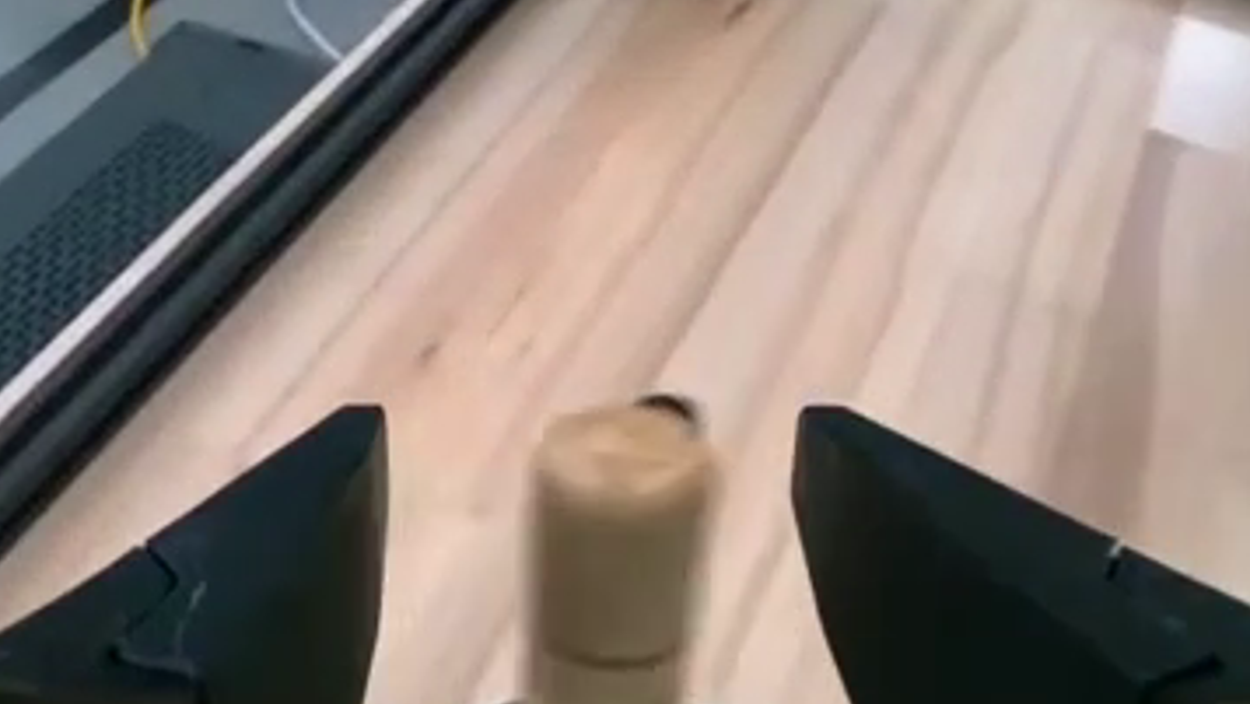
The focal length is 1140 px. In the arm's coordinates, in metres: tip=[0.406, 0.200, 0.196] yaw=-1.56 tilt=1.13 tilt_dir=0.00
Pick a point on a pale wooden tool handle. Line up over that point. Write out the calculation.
Pale wooden tool handle: at (614, 593)
Going straight down, the gripper lands at: (600, 467)
Gap right in the picture ≈ 0.001 m
Gap up in the picture ≈ -0.011 m
Picture right, in the arm's axes = (cos(yaw), sin(yaw)) = (cos(-1.56), sin(-1.56)) = (0.011, -1.000)
Picture up, in the arm's axes = (-sin(yaw), cos(yaw)) = (1.000, 0.011)
Move = gap right · picture right + gap up · picture up = 0.001 · (0.011, -1.000) + (-0.011) · (1.000, 0.011) = (-0.011, -0.001) m
Goal = tip + move = (0.406, 0.200) + (-0.011, -0.001) = (0.395, 0.199) m
Distance to move = √((-0.011)² + (-0.001)²) = 0.011 m
Lined up before the move (within 0.02 m)? 0.011 < 0.02, so yes
